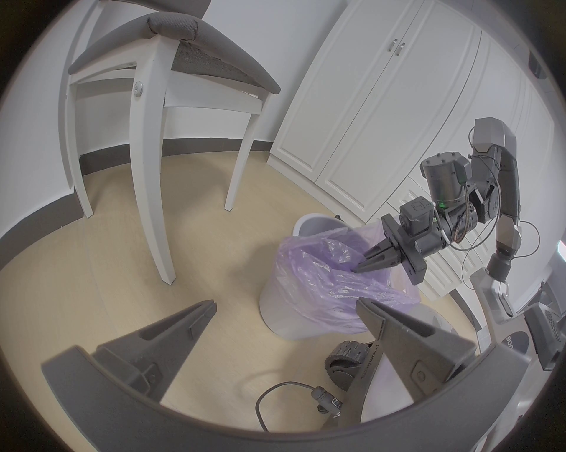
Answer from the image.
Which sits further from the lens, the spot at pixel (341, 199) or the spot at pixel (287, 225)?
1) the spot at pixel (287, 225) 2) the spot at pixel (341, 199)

2)

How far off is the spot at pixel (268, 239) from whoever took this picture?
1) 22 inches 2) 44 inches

1)

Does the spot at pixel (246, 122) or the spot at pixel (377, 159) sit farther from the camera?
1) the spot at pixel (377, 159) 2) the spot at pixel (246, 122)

2)

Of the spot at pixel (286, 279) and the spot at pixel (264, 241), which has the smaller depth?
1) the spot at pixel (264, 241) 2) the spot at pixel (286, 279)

2)

